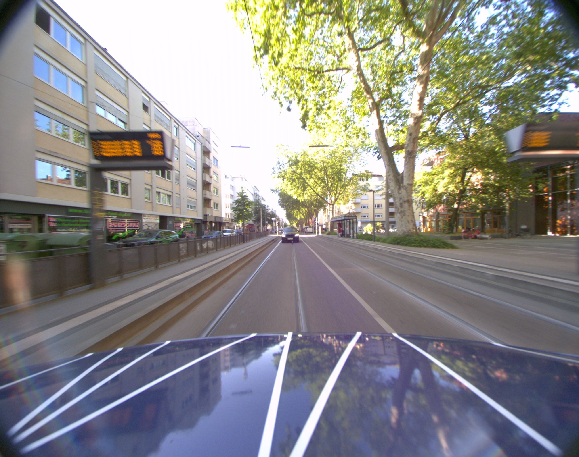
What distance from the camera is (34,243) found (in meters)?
8.33

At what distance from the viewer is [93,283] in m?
4.48

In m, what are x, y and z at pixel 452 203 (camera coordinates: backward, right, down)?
(-25.57, 20.28, -3.48)

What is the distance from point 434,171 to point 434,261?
16226 millimetres

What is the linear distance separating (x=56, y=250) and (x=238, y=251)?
7.87m

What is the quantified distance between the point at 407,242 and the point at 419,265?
560 centimetres

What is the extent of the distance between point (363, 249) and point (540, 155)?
9664 millimetres

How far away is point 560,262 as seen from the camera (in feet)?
27.2

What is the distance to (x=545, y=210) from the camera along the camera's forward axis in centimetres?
2233

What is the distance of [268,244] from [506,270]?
51.1 ft

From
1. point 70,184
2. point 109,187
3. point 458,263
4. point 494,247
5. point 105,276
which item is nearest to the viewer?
point 105,276

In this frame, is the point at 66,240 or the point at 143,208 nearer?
the point at 66,240

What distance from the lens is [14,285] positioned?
11.1 ft

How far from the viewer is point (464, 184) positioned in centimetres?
2229

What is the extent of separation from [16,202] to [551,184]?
4192 centimetres

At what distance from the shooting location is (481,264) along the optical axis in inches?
285

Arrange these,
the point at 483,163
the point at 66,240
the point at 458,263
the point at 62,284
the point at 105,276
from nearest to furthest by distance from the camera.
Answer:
1. the point at 62,284
2. the point at 105,276
3. the point at 458,263
4. the point at 66,240
5. the point at 483,163

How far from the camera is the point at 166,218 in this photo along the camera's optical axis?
2244 centimetres

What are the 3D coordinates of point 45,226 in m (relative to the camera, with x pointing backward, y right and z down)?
(-11.30, -13.66, -0.22)

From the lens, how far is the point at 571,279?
5.03 metres

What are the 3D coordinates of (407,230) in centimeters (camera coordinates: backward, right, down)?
(-1349, 772, -3)

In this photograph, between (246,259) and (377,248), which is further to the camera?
(377,248)

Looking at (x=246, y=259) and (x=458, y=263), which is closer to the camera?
(x=458, y=263)
